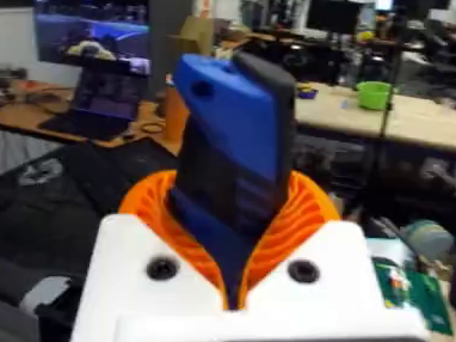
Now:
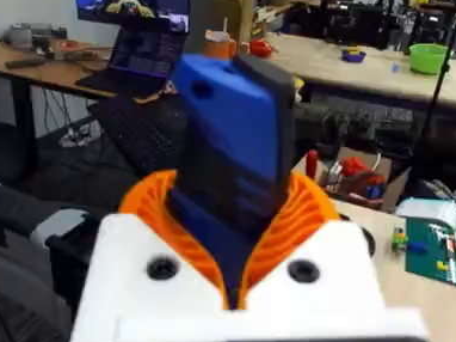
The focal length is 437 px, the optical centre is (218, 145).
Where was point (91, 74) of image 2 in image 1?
[53, 117]
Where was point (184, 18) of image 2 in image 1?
[145, 61]
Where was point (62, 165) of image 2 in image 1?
[22, 203]
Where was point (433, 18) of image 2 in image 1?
[377, 58]
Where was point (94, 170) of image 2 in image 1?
[55, 209]
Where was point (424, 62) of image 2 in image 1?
[371, 99]
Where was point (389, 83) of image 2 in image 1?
[340, 118]
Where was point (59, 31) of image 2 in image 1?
[18, 72]
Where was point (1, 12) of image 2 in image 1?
out of view
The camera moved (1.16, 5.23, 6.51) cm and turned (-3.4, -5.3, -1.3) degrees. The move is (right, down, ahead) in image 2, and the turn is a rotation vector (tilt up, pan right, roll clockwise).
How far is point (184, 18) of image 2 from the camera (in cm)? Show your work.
In image 1: (145, 61)
Lens distortion: small
With the camera's turn undone = (145, 61) rotated by (3.4, 5.3, 1.3) degrees = (188, 34)
Shift in y = 34 - 18 = 16 px
Pixels from centre = 34 - 145 = -111 px
Depth = (focal length × move down - pixels from centre × move ahead) / shift = (437 × 5.23 - (-111) × 6.51) / 16 = (2285.51 - (-722.61)) / 16 = 3008.12 / 16 = 188.0 cm
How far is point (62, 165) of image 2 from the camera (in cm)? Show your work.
In image 1: (22, 203)
Lens distortion: small
With the camera's turn undone = (22, 203) rotated by (3.4, 5.3, 1.3) degrees = (69, 171)
Shift in x = 69 - 62 = 7 px, too small to triangulate
Estimated depth ≈ 261.5 cm
